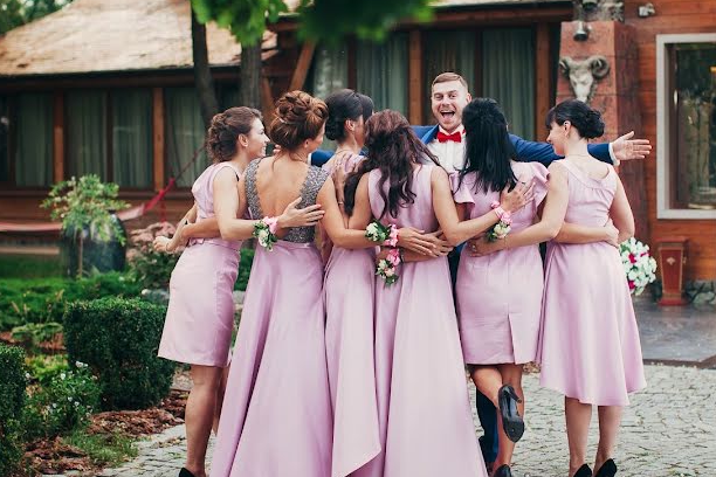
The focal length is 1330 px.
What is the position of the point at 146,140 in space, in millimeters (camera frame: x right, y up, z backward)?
(-3660, 1695, -23137)

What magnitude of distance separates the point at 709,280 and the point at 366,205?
9547 mm

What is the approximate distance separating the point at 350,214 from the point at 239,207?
59cm

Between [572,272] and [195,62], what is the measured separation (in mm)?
12175

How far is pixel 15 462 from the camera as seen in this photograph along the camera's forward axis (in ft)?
21.7

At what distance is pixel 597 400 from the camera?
620 cm

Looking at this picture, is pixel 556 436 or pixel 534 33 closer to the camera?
pixel 556 436

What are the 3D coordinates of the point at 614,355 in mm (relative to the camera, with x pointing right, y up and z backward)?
(1211, -555, -6236)

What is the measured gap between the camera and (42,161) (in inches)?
953

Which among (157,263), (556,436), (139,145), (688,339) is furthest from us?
(139,145)

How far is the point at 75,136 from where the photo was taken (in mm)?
23790

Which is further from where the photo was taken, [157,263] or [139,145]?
[139,145]

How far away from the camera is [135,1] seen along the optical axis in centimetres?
2396

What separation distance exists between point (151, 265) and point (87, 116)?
33.7 feet

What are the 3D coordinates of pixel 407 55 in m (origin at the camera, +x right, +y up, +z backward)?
(0.71, 2.60, -18.82)

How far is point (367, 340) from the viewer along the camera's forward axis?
19.7ft

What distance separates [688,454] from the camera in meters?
7.27

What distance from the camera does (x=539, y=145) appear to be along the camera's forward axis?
6537 mm

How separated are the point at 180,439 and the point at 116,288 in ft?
17.1

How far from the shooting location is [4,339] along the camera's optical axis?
40.0ft

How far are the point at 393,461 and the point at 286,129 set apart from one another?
158 cm

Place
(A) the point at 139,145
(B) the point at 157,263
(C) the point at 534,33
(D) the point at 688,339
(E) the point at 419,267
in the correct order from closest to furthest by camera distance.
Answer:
(E) the point at 419,267 < (D) the point at 688,339 < (B) the point at 157,263 < (C) the point at 534,33 < (A) the point at 139,145

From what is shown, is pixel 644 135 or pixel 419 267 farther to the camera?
pixel 644 135
